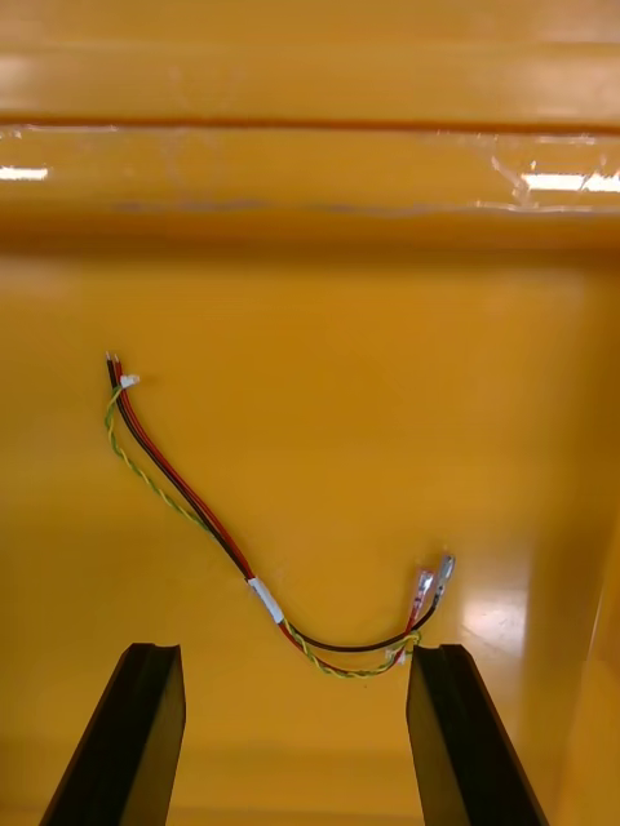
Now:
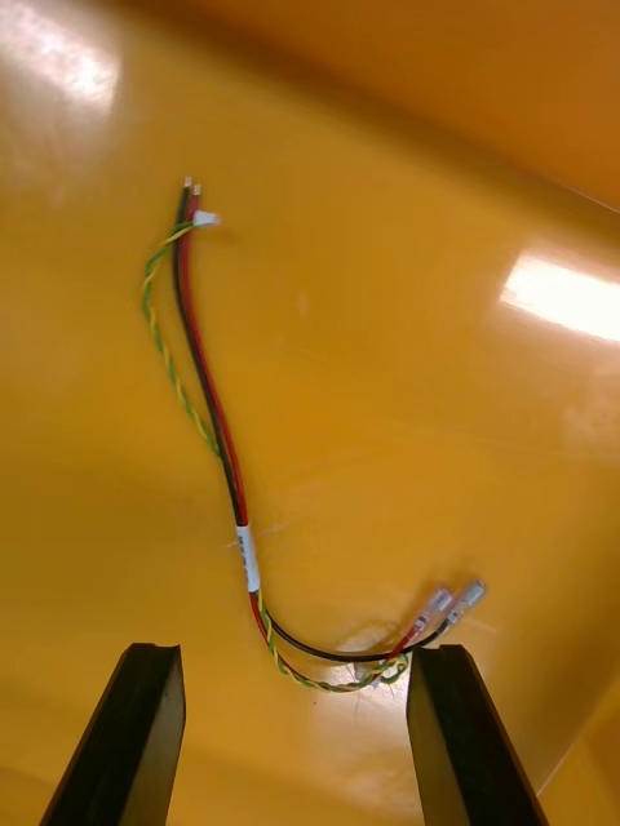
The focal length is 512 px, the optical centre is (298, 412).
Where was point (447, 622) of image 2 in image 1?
[437, 596]
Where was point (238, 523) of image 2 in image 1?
[247, 577]
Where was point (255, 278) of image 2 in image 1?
[184, 402]
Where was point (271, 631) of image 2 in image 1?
[306, 645]
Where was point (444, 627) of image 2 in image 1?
[437, 601]
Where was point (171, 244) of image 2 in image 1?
[114, 403]
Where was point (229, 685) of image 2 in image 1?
[293, 694]
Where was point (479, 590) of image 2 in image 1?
[451, 563]
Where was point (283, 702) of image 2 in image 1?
[339, 693]
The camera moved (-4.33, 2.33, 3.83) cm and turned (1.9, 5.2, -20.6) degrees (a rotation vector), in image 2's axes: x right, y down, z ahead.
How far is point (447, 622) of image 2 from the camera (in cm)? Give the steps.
Same point in image 1: (437, 596)
Lens distortion: small
Without the rotation = (437, 596) rotated by (-1.9, -5.2, 20.6) degrees = (315, 641)
Disparity in x = 315 - 447 = -132 px
Pixels from centre = 315 - 298 = 17 px
Depth = (focal length * move right - pixels from centre * move ahead) / disparity = (512 * (-4.33) - 17 * 3.83) / (-132) = (-2216.96 - 65.11) / (-132) = -2282.07 / (-132) = 17.3 cm
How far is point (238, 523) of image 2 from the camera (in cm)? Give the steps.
Same point in image 1: (247, 577)
Lens distortion: small
Without the rotation = (247, 577) rotated by (-1.9, -5.2, 20.6) degrees = (140, 561)
Disparity in x = 140 - 238 = -98 px
Pixels from centre = 140 - 298 = -158 px
Depth = (focal length * move right - pixels from centre * move ahead) / disparity = (512 * (-4.33) - (-158) * 3.83) / (-98) = (-2216.96 - (-605.14)) / (-98) = -1611.82 / (-98) = 16.4 cm
